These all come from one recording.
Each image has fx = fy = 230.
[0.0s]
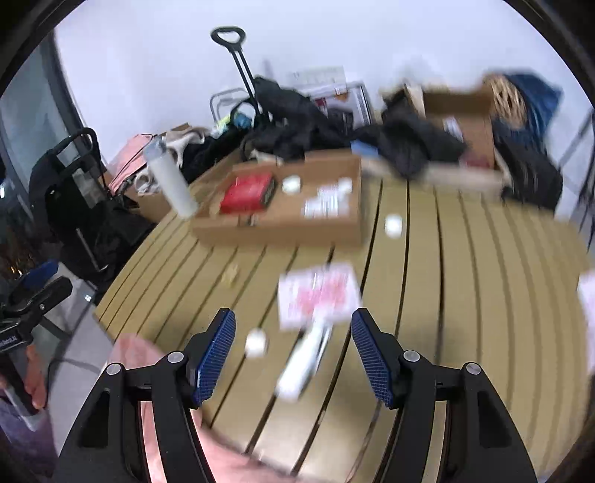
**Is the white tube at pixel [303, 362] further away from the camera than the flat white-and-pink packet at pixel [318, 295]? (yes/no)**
no

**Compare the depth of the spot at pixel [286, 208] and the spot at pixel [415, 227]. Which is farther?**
the spot at pixel [286, 208]

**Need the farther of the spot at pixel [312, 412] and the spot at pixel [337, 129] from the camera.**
the spot at pixel [337, 129]

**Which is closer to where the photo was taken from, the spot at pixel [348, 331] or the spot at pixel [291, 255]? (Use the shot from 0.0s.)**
the spot at pixel [348, 331]

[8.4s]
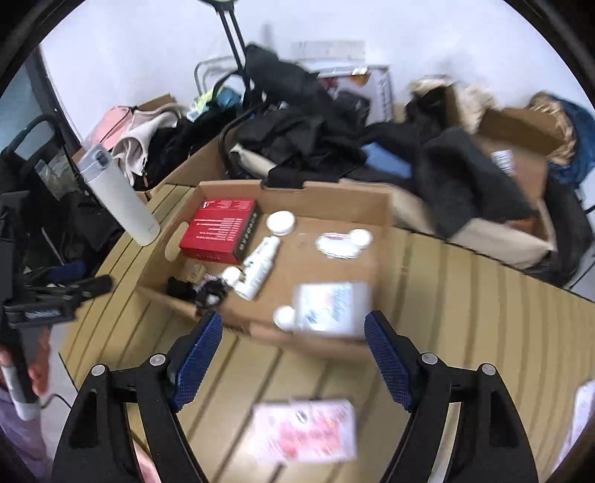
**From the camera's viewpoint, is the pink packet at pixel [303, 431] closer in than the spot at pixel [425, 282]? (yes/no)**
yes

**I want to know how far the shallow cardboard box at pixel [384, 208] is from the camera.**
28.8 centimetres

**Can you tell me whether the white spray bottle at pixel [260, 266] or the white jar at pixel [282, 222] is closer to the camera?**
the white spray bottle

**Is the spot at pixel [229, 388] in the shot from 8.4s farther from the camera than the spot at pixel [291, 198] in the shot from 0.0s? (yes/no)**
no

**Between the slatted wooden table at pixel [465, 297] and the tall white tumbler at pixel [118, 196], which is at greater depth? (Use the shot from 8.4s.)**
the tall white tumbler

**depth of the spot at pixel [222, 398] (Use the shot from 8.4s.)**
22.7 centimetres

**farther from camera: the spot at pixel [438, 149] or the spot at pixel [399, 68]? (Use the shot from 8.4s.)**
the spot at pixel [399, 68]

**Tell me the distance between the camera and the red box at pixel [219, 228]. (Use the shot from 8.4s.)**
32.9 centimetres

